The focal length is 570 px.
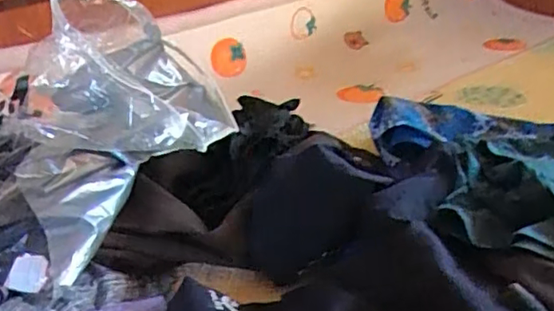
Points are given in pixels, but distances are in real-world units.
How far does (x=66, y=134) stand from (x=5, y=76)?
0.52 meters

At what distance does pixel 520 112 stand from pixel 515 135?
21.5 centimetres

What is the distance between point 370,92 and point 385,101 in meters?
0.35

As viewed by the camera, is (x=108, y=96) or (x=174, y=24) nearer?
(x=108, y=96)

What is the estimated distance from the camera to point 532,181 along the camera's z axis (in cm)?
73.5

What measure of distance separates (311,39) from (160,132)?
985mm

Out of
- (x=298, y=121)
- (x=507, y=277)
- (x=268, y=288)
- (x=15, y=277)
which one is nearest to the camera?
(x=507, y=277)

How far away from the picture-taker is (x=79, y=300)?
0.73 meters

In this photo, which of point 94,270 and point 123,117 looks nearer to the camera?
point 123,117

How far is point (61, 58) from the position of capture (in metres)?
0.73

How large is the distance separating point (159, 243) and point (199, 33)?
2.183 feet

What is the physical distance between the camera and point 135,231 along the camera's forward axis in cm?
81.7

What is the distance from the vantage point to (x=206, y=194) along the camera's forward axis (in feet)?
3.04

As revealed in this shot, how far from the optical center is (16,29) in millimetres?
1109

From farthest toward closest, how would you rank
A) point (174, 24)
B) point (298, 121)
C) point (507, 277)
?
point (174, 24) > point (298, 121) > point (507, 277)

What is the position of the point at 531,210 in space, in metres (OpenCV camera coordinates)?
(0.318, 0.069, 0.733)

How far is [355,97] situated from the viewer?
1395mm

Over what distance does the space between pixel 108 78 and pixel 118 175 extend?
21.2 centimetres

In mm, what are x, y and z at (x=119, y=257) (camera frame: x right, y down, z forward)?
(-225, 146, 811)

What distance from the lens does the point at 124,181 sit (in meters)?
0.83

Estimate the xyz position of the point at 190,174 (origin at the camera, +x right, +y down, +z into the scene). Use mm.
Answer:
(-140, 30, 920)

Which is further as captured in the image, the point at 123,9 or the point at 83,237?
the point at 123,9

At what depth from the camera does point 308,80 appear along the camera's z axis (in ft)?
4.83
